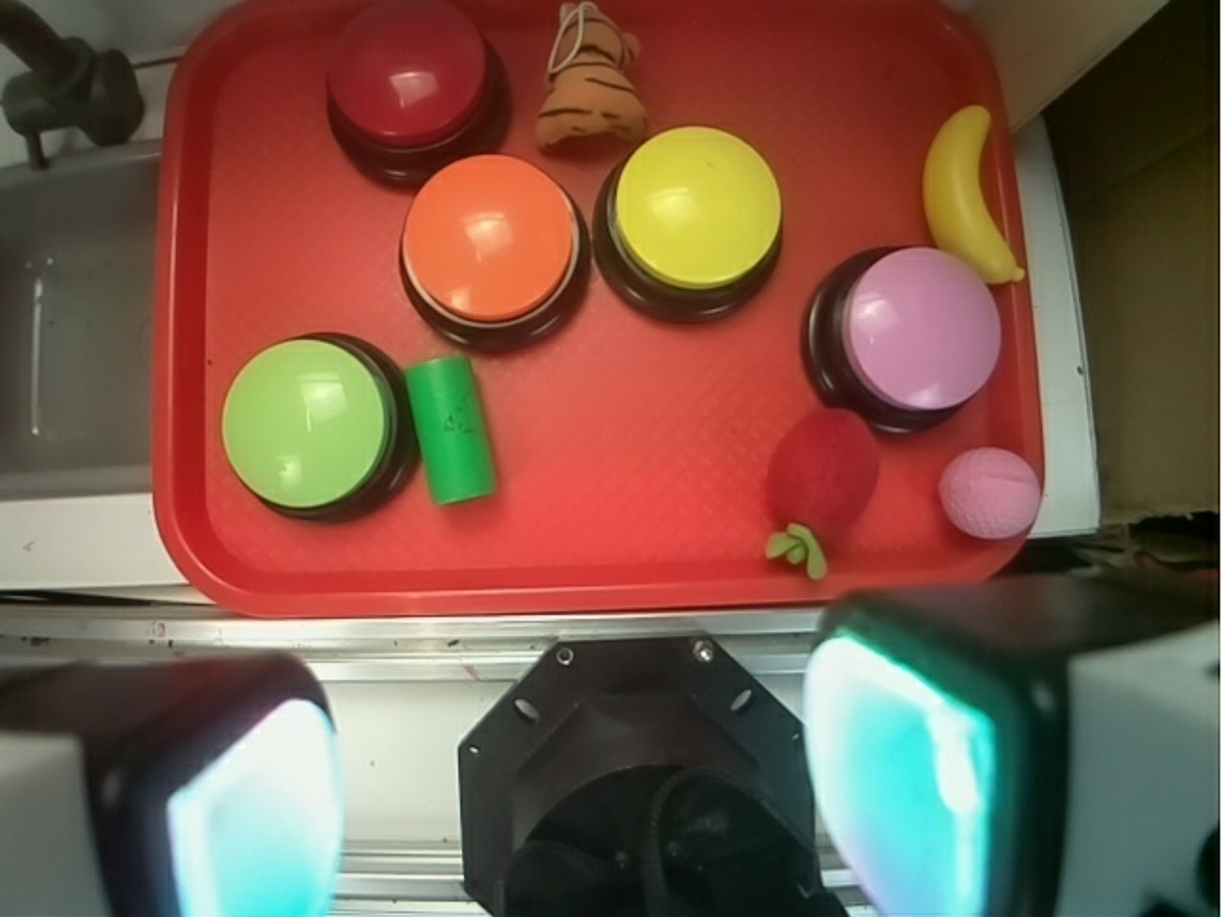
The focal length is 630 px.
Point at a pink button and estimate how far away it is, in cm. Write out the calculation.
Position in the image: (923, 325)
Edges: (922, 249), (922, 409)
Size in the image = 409 − 249 = 160 px
Actual size ≈ 7.0 cm
Distance = focal length × actual size ÷ size in the image = 630 × 7.0 ÷ 160 = 27.6 cm
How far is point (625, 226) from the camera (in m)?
0.263
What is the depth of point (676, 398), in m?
0.295
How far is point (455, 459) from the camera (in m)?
0.270
